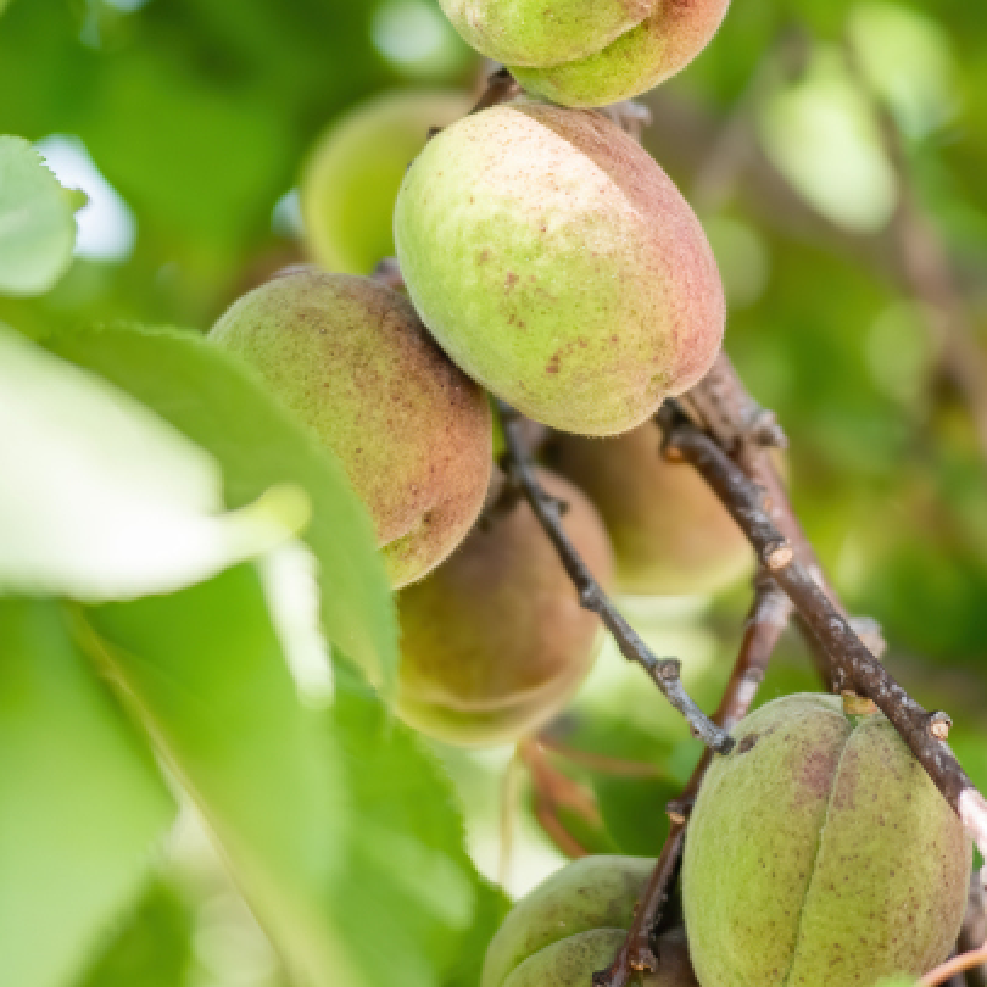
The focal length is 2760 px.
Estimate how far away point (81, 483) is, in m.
0.258
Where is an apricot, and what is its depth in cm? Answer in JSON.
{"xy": [817, 871], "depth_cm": 32.7}
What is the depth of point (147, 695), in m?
0.283
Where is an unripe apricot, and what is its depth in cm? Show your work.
Location: (559, 264)
Opposite edges: (435, 137), (681, 388)
Apparent size = √((681 − 435)² + (388 − 137)²) = 351 px
Physical size ≈ 4.3 cm
Depth = focal length × physical size ÷ apparent size = 2760 × 4.3 ÷ 351 = 33.8 cm
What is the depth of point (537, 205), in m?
0.332
